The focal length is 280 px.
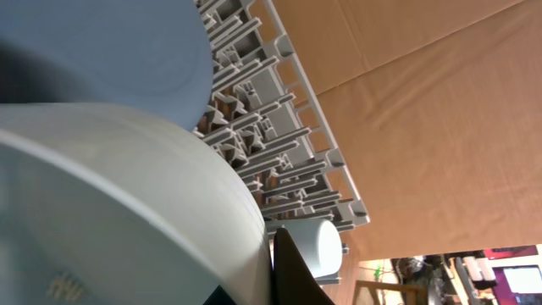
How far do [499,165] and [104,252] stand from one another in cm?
57.8

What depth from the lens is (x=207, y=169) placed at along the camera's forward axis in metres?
0.082

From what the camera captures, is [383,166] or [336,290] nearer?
[336,290]

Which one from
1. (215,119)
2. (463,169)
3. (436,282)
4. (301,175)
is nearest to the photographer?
(215,119)

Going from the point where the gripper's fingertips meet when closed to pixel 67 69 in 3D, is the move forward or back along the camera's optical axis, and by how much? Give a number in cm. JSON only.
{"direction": "forward", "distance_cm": 4.7}

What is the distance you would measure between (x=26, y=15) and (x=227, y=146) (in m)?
0.228

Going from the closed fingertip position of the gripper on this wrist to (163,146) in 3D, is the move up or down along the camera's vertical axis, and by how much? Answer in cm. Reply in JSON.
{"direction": "up", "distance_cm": 3.6}

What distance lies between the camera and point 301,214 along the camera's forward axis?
424 mm

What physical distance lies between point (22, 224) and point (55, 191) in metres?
0.021

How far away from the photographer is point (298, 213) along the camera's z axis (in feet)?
1.394

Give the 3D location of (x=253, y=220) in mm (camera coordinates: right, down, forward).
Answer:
(-4, 21, 83)

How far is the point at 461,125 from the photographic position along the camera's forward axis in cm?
46.2

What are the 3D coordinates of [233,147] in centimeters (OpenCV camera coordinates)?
(-4.4, -0.4, 34.7)

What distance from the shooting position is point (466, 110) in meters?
0.448

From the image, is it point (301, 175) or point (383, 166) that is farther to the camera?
point (383, 166)

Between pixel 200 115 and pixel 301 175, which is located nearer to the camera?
pixel 200 115

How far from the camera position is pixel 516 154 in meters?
0.445

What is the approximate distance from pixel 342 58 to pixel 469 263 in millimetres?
2082

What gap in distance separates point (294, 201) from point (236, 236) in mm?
282

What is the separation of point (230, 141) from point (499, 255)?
7.808 feet

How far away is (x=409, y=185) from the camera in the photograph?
1.794ft

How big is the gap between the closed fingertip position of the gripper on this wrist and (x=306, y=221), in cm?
22.1

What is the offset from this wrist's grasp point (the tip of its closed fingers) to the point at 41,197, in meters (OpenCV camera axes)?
(-0.089, -0.016, 0.012)

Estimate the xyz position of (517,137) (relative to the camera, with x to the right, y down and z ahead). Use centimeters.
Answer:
(39.8, -2.1, 43.4)

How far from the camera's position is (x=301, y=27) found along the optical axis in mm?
501

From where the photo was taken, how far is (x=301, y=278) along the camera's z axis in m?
0.063

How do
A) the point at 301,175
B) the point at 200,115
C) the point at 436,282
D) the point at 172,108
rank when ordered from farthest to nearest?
the point at 436,282, the point at 301,175, the point at 200,115, the point at 172,108
